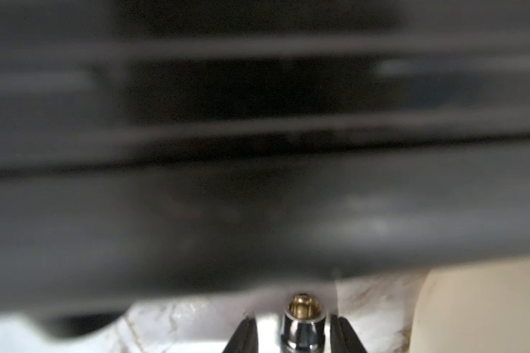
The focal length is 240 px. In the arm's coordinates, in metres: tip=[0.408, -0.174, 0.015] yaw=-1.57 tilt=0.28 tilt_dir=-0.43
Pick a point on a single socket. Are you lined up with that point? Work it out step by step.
Single socket: pixel (302, 342)
Spot straight below the gripper: (295, 330)
Gap right in the picture ≈ 0.002 m
Gap up in the picture ≈ 0.004 m
Picture right, in the arm's axes = (cos(yaw), sin(yaw)) = (cos(-1.57), sin(-1.57)) = (0.001, -1.000)
Picture up, in the arm's axes = (-sin(yaw), cos(yaw)) = (1.000, 0.001)
Move = gap right × picture right + gap up × picture up = 0.002 × (0.001, -1.000) + 0.004 × (1.000, 0.001) = (0.004, -0.002) m
Target = tip + move = (0.408, -0.174) + (0.004, -0.002) = (0.412, -0.176) m
Length of the move = √(0.004² + (-0.002)²) = 0.004 m
Lined up (within 0.02 m)? 0.004 < 0.02, so yes
